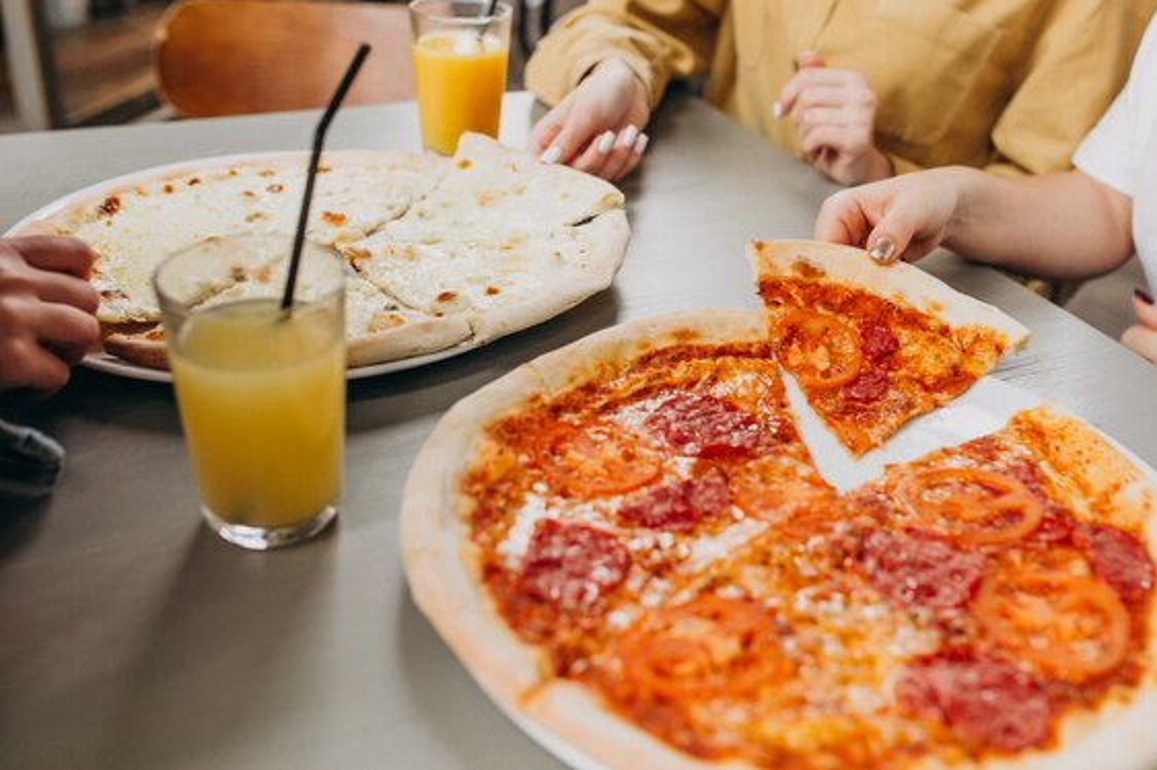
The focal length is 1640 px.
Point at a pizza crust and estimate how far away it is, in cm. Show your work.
Pixel: (880, 281)
Edge pixels: (750, 243), (1028, 330)
Apparent size = √((1028 − 750)² + (330 − 243)²) = 291 px
True size ≈ 14.6 cm
Depth = focal length × true size ÷ apparent size = 1640 × 14.6 ÷ 291 = 82.3 cm
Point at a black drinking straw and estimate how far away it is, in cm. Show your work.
Pixel: (313, 171)
Edge pixels: (283, 309), (359, 46)
Apparent size = √((359 − 283)² + (309 − 46)²) = 274 px
True size ≈ 10.5 cm
Depth = focal length × true size ÷ apparent size = 1640 × 10.5 ÷ 274 = 62.8 cm
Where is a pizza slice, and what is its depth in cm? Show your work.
Pixel: (873, 336)
Edge pixels: (758, 291), (980, 375)
Apparent size = √((980 − 758)² + (375 − 291)²) = 237 px
True size ≈ 11.6 cm
Depth = focal length × true size ÷ apparent size = 1640 × 11.6 ÷ 237 = 80.3 cm
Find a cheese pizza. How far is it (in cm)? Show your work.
Pixel: (388, 237)
Edge pixels: (17, 229), (626, 237)
Apparent size = √((626 − 17)² + (237 − 229)²) = 609 px
True size ≈ 32.4 cm
Depth = focal length × true size ÷ apparent size = 1640 × 32.4 ÷ 609 = 87.3 cm
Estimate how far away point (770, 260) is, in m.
0.825
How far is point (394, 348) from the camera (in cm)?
74.2
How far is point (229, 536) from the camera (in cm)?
65.9
